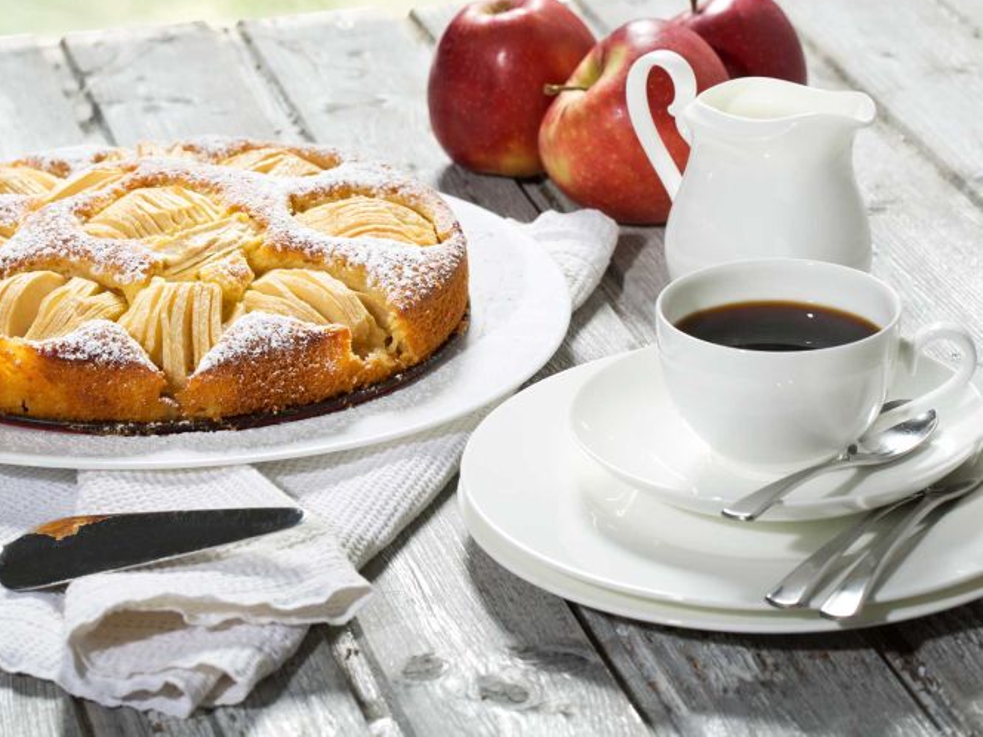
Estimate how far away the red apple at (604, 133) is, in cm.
149.7
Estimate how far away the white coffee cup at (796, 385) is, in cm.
118.0
